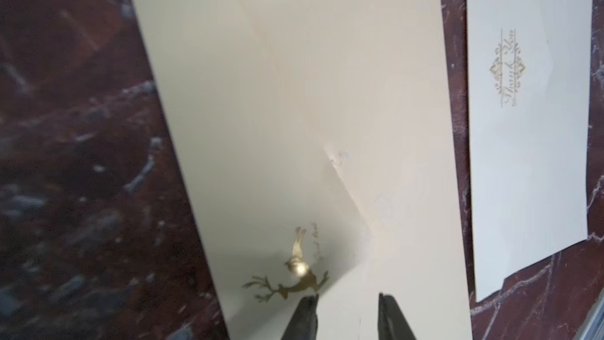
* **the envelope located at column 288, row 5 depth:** 9.4 cm
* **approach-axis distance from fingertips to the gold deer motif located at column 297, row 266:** 1.3 cm
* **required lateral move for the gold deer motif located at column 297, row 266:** left
